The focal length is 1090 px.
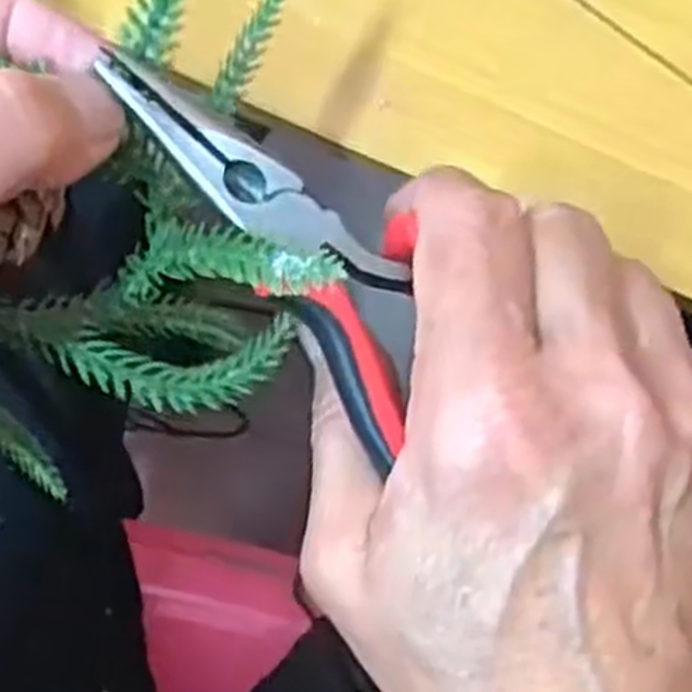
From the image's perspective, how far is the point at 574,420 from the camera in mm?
189

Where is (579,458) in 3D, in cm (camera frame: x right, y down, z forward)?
(4.1, 2.0, 18.8)

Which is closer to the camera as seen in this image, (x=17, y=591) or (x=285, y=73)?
(x=285, y=73)

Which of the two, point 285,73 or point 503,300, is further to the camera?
point 285,73

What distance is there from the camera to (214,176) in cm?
21.0

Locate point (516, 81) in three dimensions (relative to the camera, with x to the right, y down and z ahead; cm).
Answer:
(4.7, -7.3, 30.7)

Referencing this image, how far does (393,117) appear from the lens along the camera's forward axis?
30.7 cm

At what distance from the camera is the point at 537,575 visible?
7.45 inches

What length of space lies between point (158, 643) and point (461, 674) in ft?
0.947

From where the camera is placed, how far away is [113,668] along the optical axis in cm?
41.2

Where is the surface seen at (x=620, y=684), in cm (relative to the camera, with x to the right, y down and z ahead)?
(4.9, 6.1, 19.1)

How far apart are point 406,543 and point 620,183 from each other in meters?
0.152

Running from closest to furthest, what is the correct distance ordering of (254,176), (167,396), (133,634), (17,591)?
(254,176) < (167,396) < (17,591) < (133,634)

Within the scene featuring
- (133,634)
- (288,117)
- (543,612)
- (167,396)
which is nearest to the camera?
(543,612)

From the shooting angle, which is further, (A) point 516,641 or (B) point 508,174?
(B) point 508,174

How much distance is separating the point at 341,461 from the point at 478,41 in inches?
5.65

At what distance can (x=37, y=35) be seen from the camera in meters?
0.215

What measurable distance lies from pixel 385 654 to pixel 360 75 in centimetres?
16.9

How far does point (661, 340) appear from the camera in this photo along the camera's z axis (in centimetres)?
21.3

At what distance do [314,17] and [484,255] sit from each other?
13.3 centimetres

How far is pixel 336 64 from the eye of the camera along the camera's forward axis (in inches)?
12.10

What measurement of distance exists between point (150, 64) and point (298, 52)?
99mm

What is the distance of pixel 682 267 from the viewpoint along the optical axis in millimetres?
305
